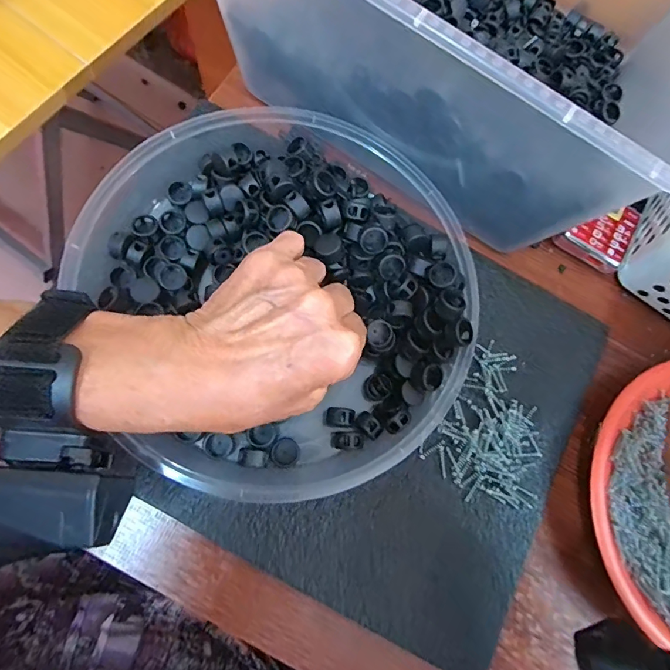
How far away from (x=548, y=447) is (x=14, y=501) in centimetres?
29.6

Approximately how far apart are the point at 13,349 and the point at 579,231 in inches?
13.83

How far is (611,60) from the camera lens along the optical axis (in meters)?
0.375

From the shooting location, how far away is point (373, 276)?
0.275 meters

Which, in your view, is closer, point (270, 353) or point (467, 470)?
point (270, 353)

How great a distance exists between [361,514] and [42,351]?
0.192 m

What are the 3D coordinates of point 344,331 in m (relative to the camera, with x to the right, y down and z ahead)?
(0.004, -0.002, 0.194)

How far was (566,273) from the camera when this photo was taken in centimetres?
33.9

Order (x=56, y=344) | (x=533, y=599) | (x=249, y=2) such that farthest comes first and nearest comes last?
(x=533, y=599)
(x=249, y=2)
(x=56, y=344)

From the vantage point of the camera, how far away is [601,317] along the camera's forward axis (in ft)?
1.074

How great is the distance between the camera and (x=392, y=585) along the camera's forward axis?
0.851 feet

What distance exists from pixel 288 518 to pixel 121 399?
0.133m

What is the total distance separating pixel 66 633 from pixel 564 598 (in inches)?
12.55

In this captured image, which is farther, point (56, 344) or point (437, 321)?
point (437, 321)

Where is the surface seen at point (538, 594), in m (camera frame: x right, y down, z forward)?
(0.131, 0.167, 0.281)

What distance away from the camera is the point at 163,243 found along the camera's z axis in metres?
0.282

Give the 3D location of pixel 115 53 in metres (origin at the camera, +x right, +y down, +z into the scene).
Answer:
(-0.191, -0.245, 0.380)

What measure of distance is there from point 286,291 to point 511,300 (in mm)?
189

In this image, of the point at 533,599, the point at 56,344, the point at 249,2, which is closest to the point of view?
the point at 56,344

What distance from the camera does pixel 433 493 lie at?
0.904ft

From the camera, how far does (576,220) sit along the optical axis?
0.259 m

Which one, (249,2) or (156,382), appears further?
(249,2)

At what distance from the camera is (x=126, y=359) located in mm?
181
